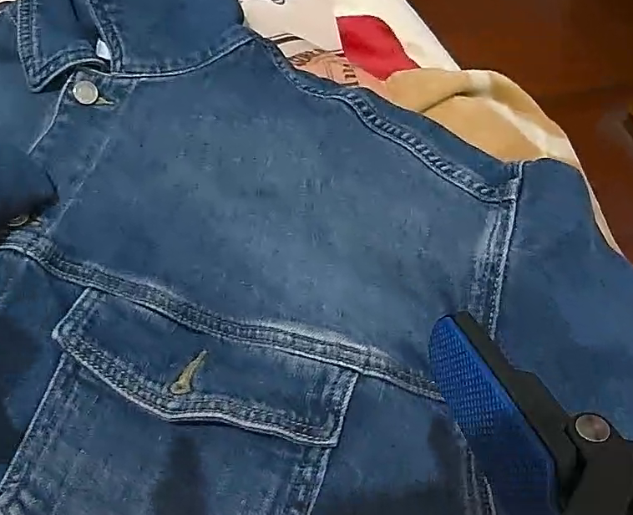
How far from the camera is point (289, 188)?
0.279 metres

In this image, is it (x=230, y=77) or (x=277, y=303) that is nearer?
(x=277, y=303)

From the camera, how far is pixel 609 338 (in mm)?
237

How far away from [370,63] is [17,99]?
0.274 m

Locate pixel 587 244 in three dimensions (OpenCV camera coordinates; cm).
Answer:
(13.8, -0.1, 23.6)

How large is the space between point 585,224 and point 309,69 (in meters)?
0.213

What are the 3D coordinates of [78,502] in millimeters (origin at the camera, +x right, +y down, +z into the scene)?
(-86, 100, 170)

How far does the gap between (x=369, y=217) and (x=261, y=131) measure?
0.085m

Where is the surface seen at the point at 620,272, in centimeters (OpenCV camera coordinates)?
(17.9, 1.5, 26.3)

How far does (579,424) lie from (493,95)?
308 millimetres

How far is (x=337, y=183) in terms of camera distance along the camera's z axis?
28.0 cm

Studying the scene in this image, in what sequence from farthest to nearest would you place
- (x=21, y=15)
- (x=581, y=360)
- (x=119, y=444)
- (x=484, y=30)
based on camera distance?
1. (x=484, y=30)
2. (x=21, y=15)
3. (x=581, y=360)
4. (x=119, y=444)

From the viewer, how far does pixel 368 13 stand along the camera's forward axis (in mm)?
433

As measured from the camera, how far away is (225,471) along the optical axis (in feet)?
0.646

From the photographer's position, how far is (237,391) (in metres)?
0.218

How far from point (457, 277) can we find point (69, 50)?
0.899 feet

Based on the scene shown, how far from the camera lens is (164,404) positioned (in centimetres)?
20.9

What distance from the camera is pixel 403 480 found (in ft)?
0.677

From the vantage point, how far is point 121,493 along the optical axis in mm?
179

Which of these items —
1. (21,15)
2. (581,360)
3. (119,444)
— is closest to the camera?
(119,444)

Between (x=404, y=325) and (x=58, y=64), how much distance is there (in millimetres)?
264

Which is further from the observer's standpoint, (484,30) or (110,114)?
(484,30)
